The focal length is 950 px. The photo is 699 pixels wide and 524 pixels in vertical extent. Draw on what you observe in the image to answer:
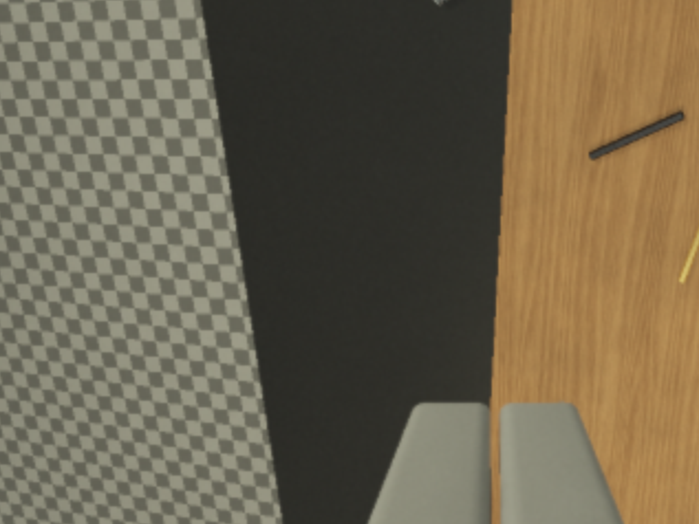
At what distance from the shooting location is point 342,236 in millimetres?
442

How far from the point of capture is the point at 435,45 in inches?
15.34

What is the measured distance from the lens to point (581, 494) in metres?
0.08

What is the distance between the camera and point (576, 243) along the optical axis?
39.4cm

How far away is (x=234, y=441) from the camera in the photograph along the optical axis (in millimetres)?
1742

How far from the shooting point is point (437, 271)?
1.404ft

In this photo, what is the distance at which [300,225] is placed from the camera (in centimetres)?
45.0

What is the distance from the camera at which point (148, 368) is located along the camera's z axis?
1762 millimetres

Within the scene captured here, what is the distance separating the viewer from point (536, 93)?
37.8 cm
